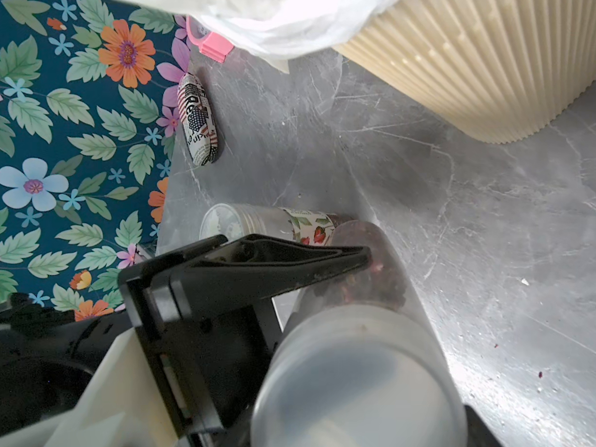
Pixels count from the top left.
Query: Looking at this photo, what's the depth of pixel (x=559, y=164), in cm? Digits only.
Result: 24.2
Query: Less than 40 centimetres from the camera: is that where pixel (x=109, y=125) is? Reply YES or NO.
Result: NO
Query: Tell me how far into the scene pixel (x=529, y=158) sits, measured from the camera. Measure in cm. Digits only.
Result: 25.8
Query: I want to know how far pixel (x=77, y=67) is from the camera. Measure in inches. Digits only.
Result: 25.4
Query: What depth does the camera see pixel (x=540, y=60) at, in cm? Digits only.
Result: 14.4
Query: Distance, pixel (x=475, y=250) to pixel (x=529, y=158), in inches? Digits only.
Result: 3.4
